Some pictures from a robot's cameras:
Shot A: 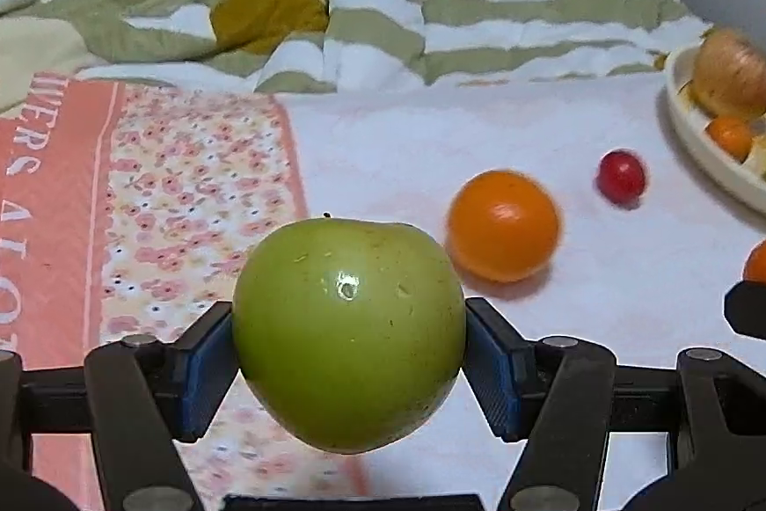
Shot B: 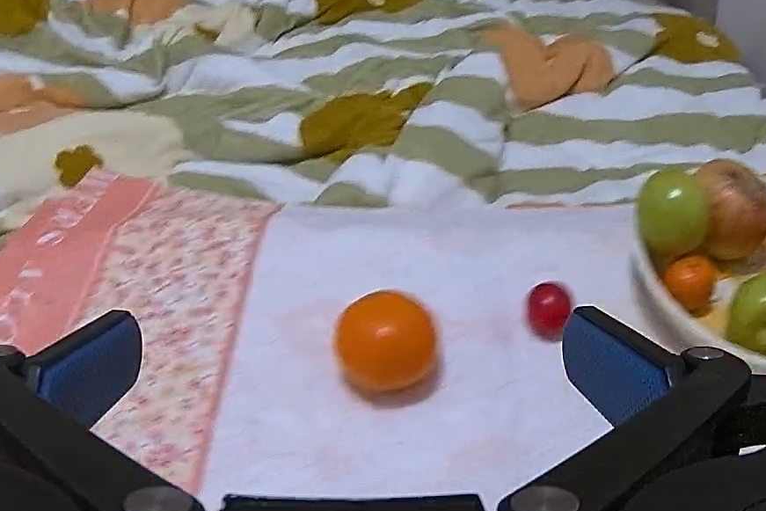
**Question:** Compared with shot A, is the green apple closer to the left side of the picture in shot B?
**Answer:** no

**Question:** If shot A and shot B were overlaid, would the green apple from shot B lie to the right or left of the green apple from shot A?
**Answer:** right

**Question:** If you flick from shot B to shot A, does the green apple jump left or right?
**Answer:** left

